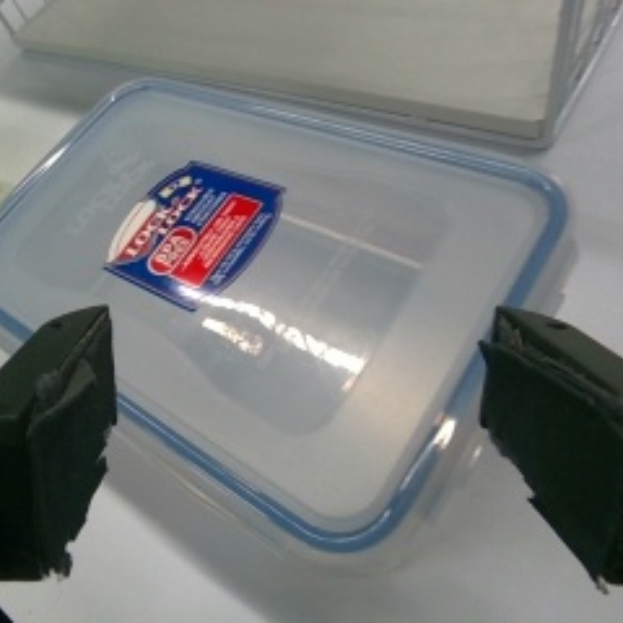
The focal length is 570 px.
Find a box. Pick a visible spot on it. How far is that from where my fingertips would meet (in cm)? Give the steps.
Where the fingertips would meet: at (295, 344), depth ≈ 11.2 cm
Box: at (299, 247), depth ≈ 16.6 cm
Ahead = object depth - fingertip depth = 16.6 - 11.2 = 5.4 cm
Right of the fingertips ≈ 0.6 cm
Down from the fingertips ≈ -2.5 cm
Distance = √(ahead² + right² + down²) = √(5.4² + 0.6² + (-2.5)²) = 6.0 cm
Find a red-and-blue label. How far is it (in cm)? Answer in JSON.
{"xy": [193, 234], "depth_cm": 18.1}
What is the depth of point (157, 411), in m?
0.153
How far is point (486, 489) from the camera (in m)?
0.184
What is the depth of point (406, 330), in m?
0.144
